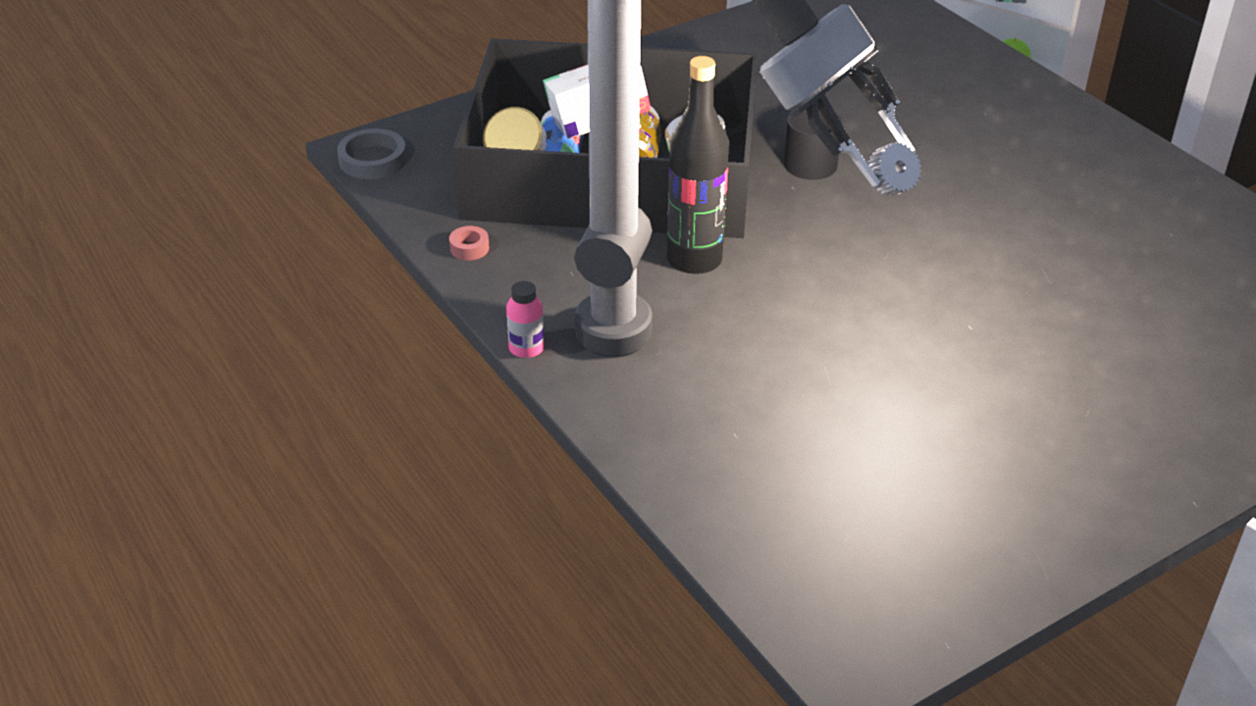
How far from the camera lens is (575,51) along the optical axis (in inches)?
90.58

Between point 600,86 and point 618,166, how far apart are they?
10.5 cm

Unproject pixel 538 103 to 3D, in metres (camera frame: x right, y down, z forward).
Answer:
(-0.138, -0.384, 2.367)

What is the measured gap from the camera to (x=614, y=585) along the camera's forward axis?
113.77 inches

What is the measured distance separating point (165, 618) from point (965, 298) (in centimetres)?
161.9

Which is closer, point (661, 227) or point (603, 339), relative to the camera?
point (603, 339)

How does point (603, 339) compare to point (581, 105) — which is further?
point (581, 105)

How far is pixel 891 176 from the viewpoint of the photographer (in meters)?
1.682

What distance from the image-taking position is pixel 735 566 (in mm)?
1675

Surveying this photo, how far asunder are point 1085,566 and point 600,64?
30.08 inches

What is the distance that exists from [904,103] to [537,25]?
2297 mm

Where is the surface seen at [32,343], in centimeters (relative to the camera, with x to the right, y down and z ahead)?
(-132.0, -2.1, 341.4)

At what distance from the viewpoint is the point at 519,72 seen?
91.89 inches

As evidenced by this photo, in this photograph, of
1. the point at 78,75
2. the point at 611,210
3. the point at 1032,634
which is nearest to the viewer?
the point at 1032,634

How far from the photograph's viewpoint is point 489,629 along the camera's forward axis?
9.221 ft

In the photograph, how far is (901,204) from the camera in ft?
7.197

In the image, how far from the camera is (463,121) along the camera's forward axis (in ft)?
6.999
